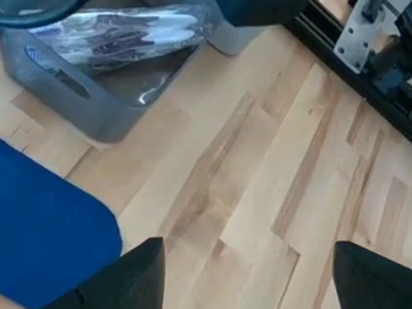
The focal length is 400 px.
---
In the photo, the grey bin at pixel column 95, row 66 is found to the left of the gripper.
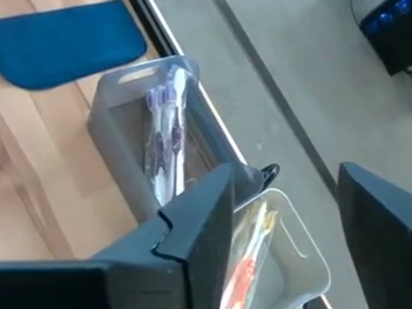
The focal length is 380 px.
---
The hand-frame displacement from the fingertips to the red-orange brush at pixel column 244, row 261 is 2.7 cm left, 24.5 cm down and 24.9 cm forward.
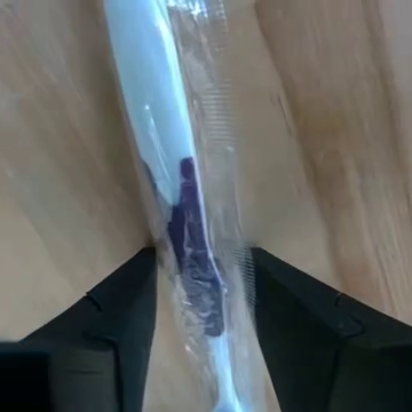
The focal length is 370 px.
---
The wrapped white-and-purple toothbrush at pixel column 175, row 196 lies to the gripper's left.
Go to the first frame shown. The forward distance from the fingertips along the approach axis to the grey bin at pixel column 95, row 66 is 28.3 cm.
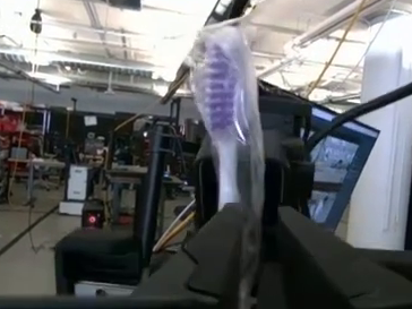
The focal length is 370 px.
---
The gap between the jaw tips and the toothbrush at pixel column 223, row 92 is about 3.9 cm.
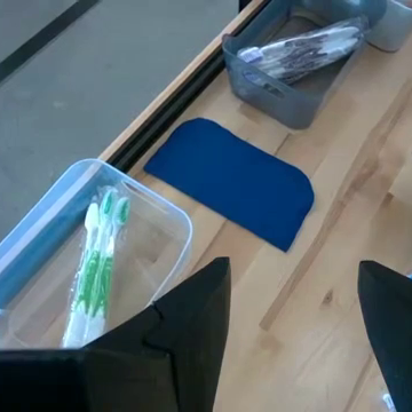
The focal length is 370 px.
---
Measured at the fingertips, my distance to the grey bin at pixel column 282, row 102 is 36.6 cm.
